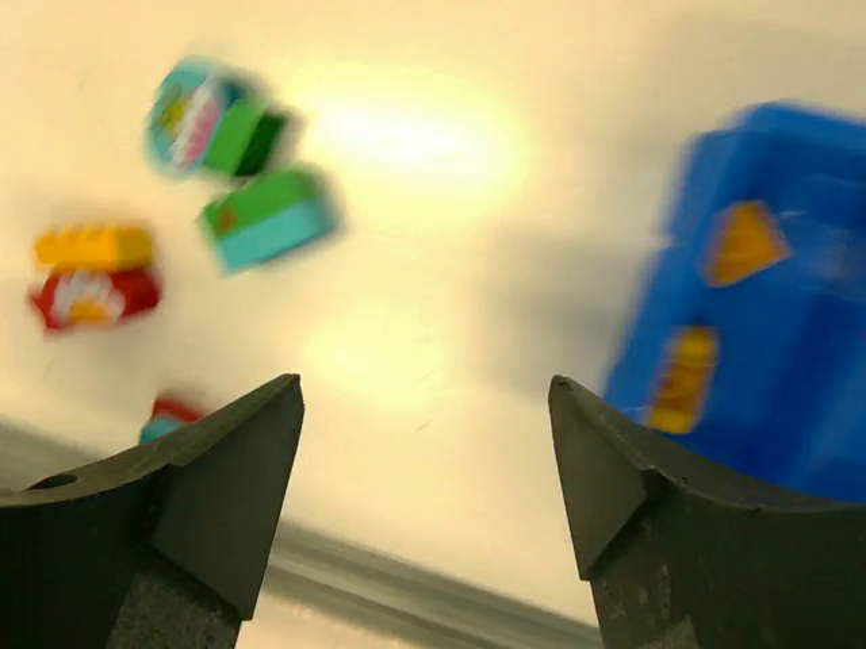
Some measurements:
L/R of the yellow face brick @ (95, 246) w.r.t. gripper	left
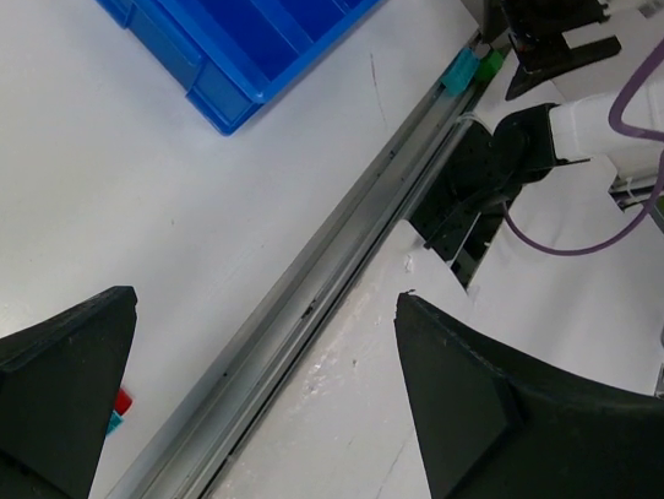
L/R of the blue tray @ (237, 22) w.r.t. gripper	left
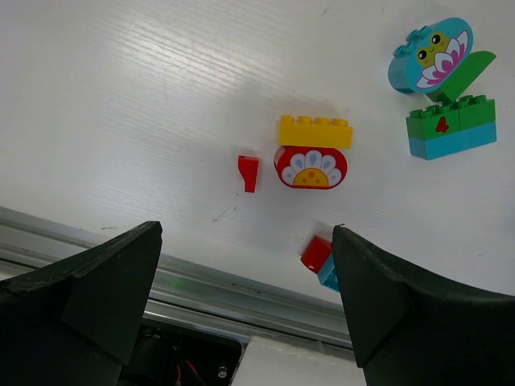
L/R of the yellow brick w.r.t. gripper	right
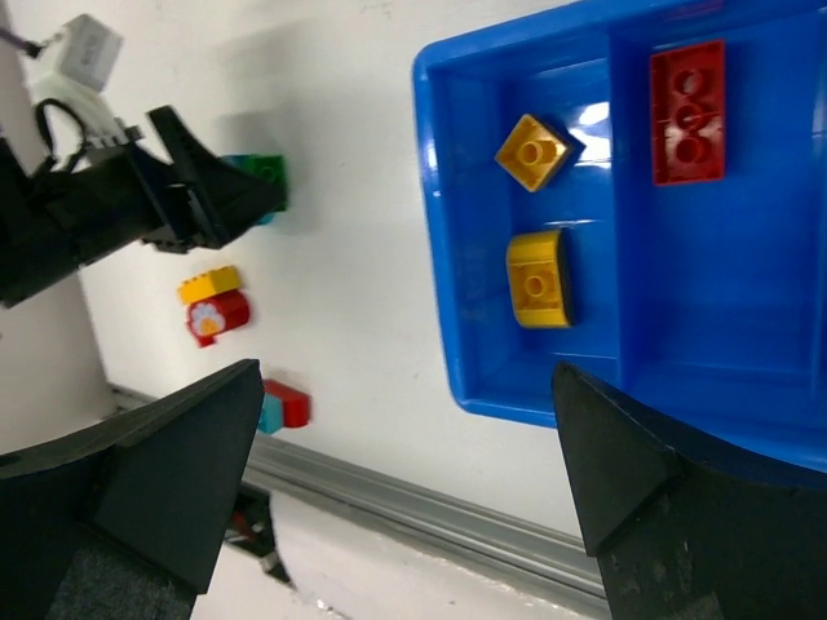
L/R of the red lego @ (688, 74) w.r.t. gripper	right
